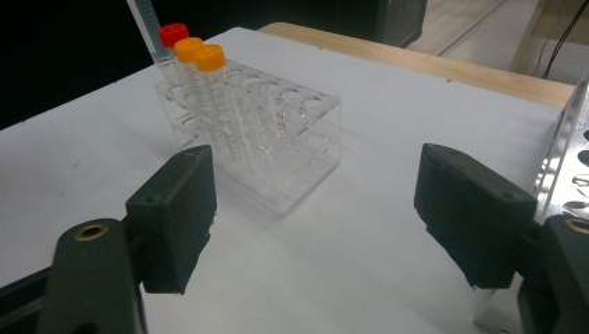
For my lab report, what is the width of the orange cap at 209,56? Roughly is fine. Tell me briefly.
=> It measures about 21 mm.
